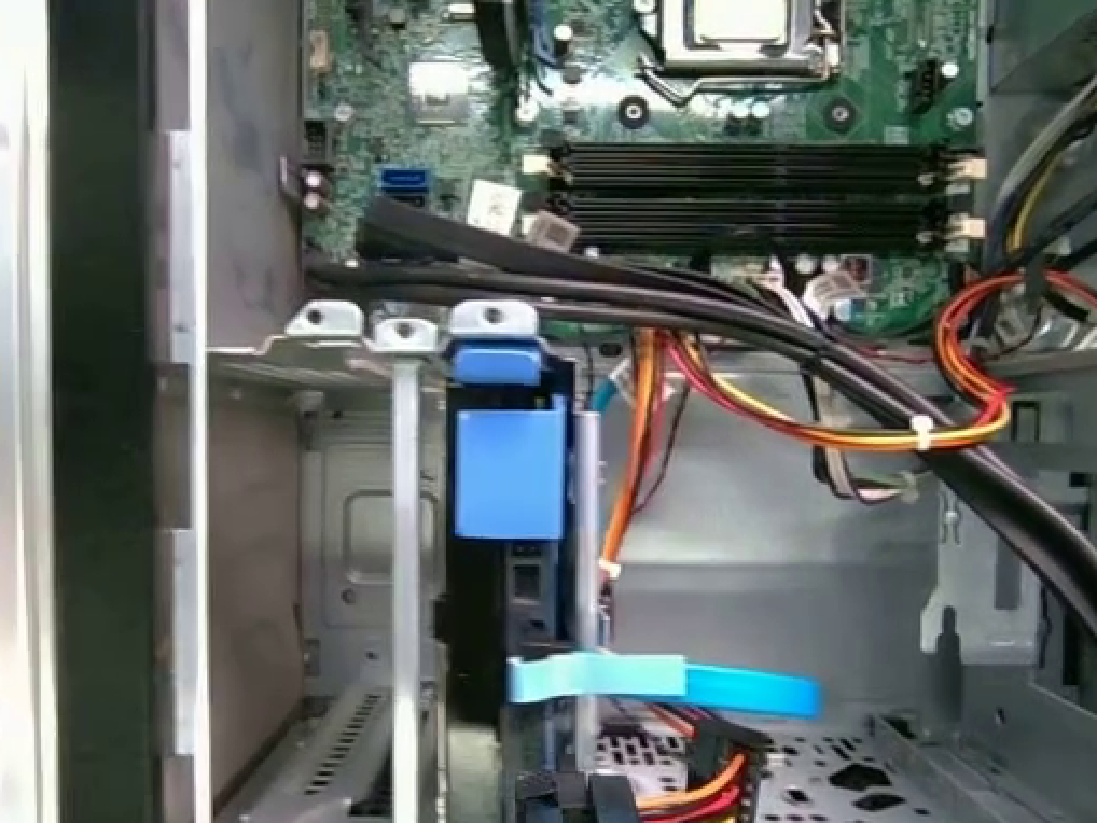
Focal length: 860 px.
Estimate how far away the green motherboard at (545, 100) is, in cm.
31.5
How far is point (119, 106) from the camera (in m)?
0.155
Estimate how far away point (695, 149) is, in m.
0.305
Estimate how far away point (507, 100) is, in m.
0.311
